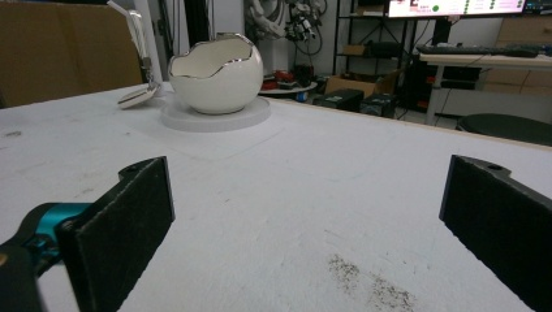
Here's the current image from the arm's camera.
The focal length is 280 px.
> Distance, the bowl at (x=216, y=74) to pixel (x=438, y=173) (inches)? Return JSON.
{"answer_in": 10.6}
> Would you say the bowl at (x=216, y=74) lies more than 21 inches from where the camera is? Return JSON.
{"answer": false}
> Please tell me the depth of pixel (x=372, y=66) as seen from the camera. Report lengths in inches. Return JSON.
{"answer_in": 119.2}
